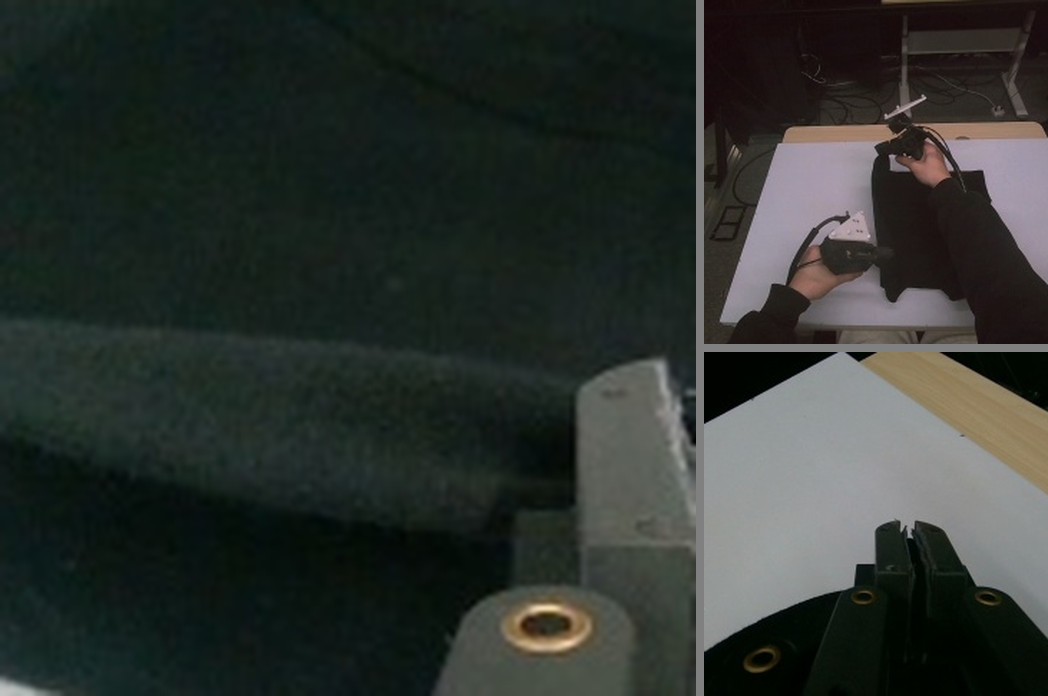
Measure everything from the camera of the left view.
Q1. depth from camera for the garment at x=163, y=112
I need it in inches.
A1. Close to 10.3 in.

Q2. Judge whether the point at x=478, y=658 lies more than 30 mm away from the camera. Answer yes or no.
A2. yes

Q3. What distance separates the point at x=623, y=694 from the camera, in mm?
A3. 64 mm.

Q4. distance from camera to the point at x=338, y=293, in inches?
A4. 8.9 in or so.

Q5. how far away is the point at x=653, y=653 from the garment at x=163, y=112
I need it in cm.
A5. They're about 20.6 cm apart.

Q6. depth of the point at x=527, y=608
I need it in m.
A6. Its depth is about 0.074 m.

